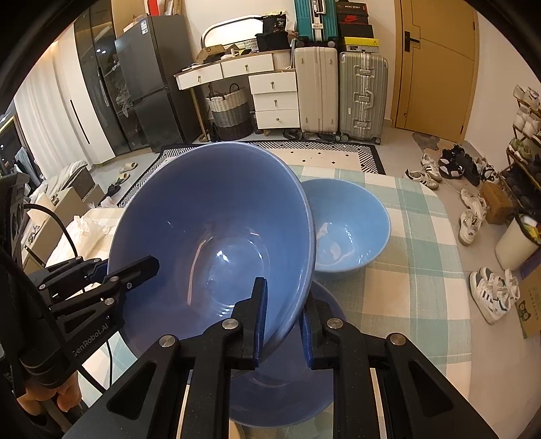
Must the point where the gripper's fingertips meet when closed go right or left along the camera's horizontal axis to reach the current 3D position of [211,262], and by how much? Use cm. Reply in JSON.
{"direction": "left", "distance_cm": 6.6}

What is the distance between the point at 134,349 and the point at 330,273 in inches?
8.48

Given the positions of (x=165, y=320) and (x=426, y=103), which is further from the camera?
(x=426, y=103)

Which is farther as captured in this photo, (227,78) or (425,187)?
(227,78)

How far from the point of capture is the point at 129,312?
12.9 cm

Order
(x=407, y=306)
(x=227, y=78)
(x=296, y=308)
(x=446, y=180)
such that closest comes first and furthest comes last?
(x=296, y=308) → (x=407, y=306) → (x=446, y=180) → (x=227, y=78)

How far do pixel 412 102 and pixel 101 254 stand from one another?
2657 millimetres

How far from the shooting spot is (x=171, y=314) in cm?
15.9

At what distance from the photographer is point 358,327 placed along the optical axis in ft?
0.863

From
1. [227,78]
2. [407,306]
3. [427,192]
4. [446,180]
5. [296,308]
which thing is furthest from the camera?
[227,78]

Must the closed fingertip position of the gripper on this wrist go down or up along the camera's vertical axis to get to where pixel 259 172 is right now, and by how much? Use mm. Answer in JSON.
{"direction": "up", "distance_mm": 81}

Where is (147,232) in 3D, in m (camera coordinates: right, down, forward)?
(-0.124, 0.000, 0.168)

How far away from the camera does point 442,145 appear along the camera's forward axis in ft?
5.104

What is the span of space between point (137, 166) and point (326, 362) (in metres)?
2.504

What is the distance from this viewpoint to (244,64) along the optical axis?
1.184 meters

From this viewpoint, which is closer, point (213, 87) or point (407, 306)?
point (407, 306)

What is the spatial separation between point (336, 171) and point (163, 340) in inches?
20.42

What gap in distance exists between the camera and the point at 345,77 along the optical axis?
115.0cm

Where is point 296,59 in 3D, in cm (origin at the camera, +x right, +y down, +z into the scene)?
(12.3, -125.7, 111.1)

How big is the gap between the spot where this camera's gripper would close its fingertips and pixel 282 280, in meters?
0.014

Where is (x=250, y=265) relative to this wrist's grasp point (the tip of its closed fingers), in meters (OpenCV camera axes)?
(-0.026, -0.008, 0.048)

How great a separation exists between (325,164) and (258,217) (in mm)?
1327

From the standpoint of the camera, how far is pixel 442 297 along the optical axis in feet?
0.858

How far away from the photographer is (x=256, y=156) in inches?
5.59

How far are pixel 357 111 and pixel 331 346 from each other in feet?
5.680

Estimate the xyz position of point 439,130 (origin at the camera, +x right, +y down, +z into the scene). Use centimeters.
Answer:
(181.4, -116.4, 159.8)

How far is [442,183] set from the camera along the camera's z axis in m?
1.139
